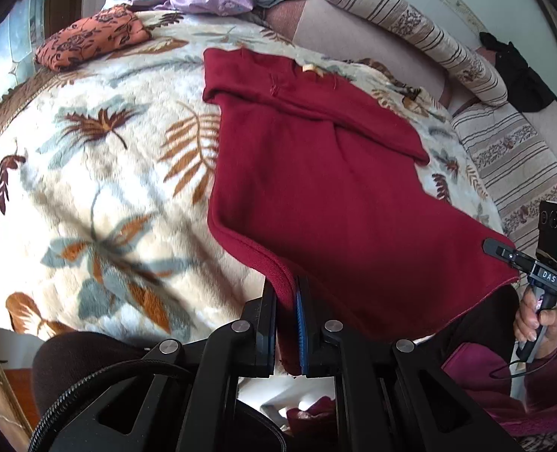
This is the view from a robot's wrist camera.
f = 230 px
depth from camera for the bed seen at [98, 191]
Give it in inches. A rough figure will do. 6 inches
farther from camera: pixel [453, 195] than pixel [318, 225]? yes
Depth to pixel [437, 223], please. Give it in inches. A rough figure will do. 10 inches
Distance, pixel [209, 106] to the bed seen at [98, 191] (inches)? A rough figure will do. 7 inches
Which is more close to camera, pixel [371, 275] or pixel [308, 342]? pixel [308, 342]
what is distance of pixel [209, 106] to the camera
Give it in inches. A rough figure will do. 10 inches
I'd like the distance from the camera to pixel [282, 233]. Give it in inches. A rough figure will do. 8 inches
